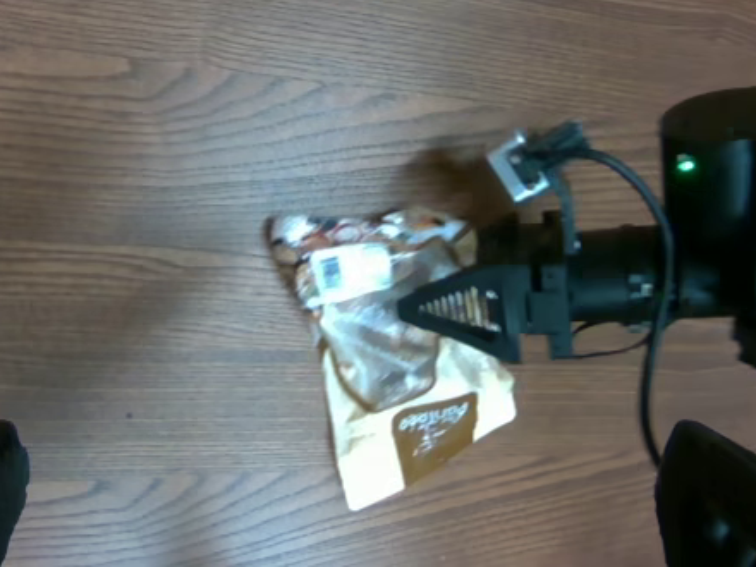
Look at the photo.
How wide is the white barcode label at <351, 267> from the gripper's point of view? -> 3.5 centimetres.
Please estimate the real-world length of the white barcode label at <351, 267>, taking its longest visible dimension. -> 5.5 centimetres.
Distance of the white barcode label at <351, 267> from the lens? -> 38.8 centimetres.
